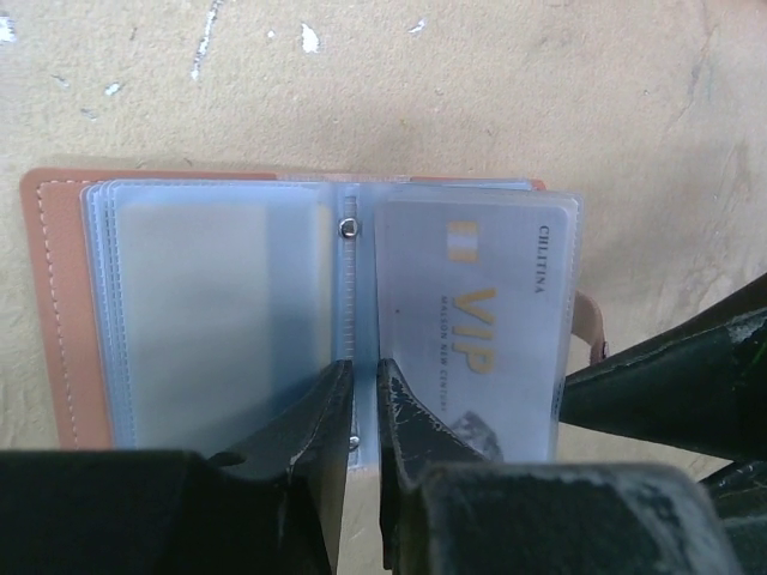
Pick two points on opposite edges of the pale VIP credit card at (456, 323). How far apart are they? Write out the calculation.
True size: about 5.5 cm
Endpoints: (378, 320), (569, 328)
Size in pixels = sqrt((569 - 378)^2 + (328 - 320)^2) = 191 px
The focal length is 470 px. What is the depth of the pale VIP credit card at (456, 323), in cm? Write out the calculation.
Distance = focal length * true size / size in pixels = 470 * 5.5 / 191 = 13.5 cm
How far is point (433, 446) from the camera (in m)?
0.079
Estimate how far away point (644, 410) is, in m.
0.130
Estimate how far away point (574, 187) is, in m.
0.191
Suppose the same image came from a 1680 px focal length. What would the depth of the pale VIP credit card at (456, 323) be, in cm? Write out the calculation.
Distance = focal length * true size / size in pixels = 1680 * 5.5 / 191 = 48.4 cm
